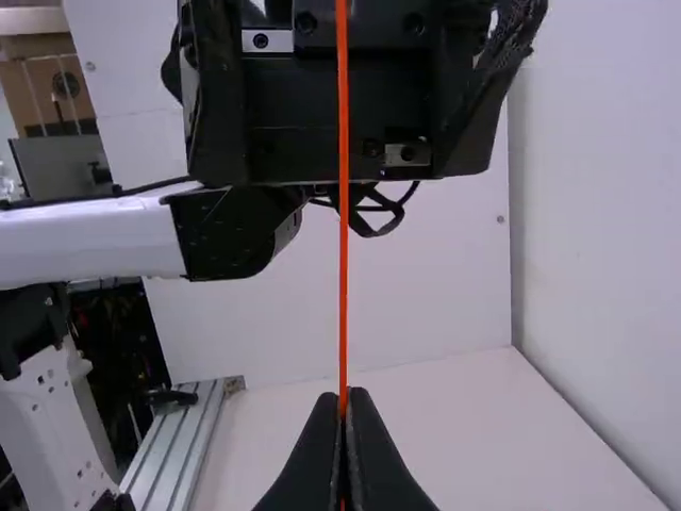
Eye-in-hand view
<question>Depth ordering question: the spot at (x=105, y=299) in front of the spot at (x=648, y=76) relative to the camera?</question>
<answer>Nope.</answer>
<question>The spot at (x=21, y=99) and the spot at (x=625, y=285): which one is nearer to the camera?</question>
<answer>The spot at (x=625, y=285).</answer>
<question>Give the 3D distance separating the spot at (x=56, y=326) and the spot at (x=21, y=99). Write numbers in words.</question>
<answer>Two thousand five hundred thirty millimetres.</answer>
